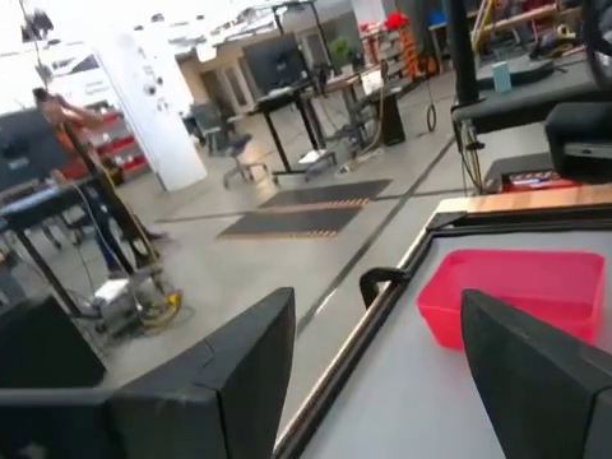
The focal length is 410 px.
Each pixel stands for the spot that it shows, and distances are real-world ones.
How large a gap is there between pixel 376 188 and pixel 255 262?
3.973 ft

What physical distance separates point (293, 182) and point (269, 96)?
0.97m

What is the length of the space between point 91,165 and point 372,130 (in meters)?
2.71

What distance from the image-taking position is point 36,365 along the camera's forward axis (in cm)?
203.5

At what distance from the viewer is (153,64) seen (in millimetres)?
4960

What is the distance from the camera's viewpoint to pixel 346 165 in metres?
4.31

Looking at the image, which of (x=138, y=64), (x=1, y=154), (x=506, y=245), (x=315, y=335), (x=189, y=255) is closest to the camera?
(x=506, y=245)

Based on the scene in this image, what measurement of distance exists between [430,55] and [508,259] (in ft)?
16.12

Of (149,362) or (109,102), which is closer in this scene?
(149,362)

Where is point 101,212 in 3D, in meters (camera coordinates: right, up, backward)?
(-1.499, 0.126, -3.166)

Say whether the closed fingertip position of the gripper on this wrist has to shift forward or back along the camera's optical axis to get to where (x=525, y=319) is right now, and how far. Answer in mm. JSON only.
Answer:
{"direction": "back", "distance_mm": 27}

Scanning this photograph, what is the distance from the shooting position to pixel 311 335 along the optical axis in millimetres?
2017

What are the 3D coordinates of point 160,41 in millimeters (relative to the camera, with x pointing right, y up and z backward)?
(-1695, 2198, -4975)

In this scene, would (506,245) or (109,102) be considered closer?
(506,245)

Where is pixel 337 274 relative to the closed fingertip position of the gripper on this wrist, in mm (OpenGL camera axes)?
(168, -247, -2317)

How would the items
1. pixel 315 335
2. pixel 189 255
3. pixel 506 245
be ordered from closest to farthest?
pixel 506 245 → pixel 315 335 → pixel 189 255

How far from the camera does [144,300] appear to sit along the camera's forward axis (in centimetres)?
310.2

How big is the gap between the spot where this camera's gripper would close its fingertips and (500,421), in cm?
3.9

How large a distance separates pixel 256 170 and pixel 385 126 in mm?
1716

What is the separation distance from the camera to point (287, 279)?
2.59 m

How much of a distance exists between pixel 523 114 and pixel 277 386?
931 mm

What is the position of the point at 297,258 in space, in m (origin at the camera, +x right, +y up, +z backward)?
(-0.051, -0.196, -2.826)

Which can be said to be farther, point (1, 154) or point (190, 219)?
point (190, 219)

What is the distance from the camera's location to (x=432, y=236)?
71.1 cm

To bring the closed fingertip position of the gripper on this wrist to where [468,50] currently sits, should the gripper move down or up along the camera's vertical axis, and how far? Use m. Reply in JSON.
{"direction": "up", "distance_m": 0.393}

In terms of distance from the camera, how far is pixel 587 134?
24.7 centimetres

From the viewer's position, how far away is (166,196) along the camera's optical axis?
547.4cm
